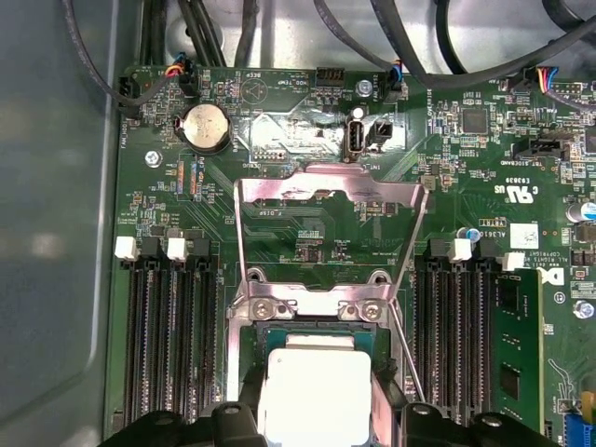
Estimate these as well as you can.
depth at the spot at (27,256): 11 cm.
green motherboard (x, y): (316,237)
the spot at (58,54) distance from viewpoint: 13 cm.
